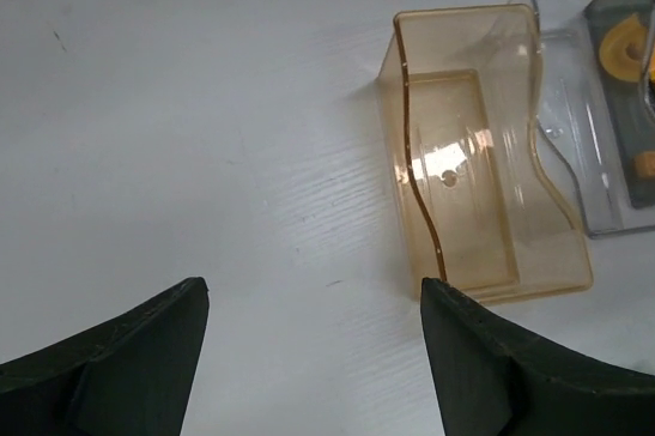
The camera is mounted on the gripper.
How far away from the fingertips is the small orange brick?
Options: 0.291 meters | 0.410 meters
0.291 meters
